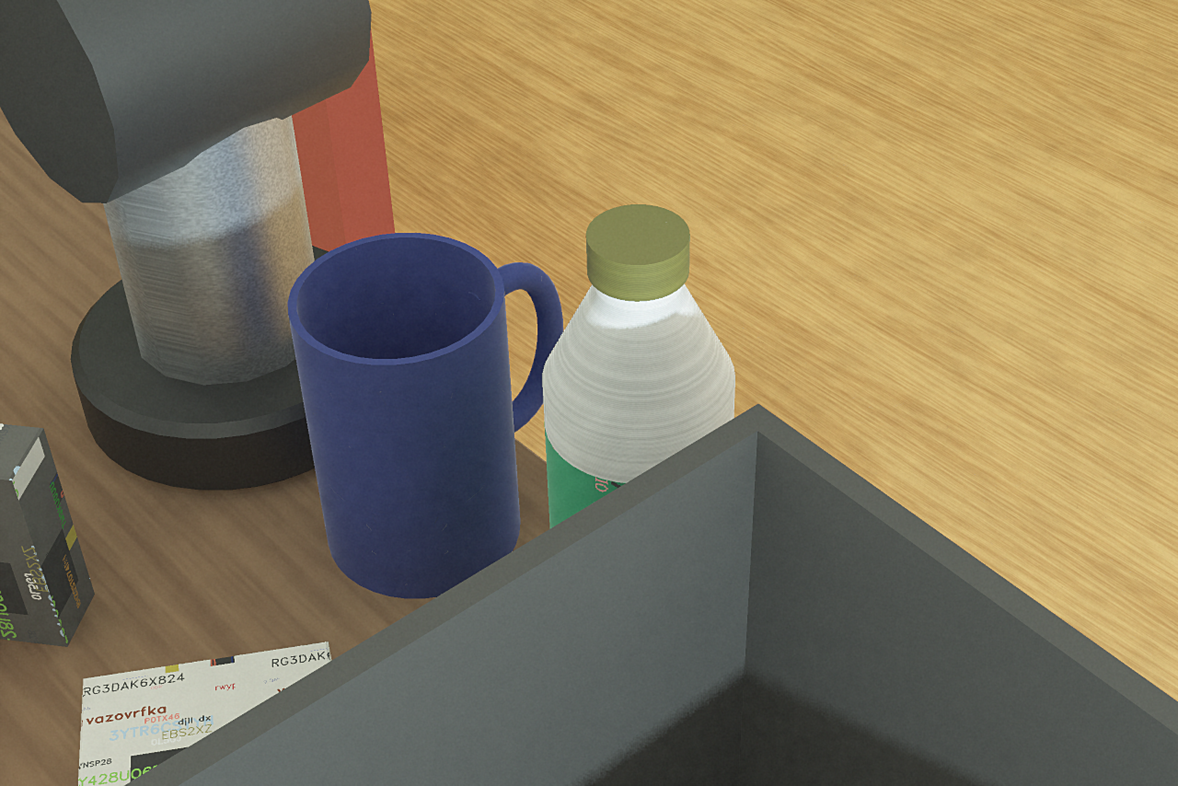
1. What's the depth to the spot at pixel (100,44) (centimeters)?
54.5
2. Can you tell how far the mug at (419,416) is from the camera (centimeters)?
57.3
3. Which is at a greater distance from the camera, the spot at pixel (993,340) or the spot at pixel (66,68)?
spot at pixel (993,340)
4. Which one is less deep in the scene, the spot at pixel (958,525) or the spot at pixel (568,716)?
spot at pixel (568,716)
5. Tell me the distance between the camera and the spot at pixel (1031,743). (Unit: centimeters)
40.9
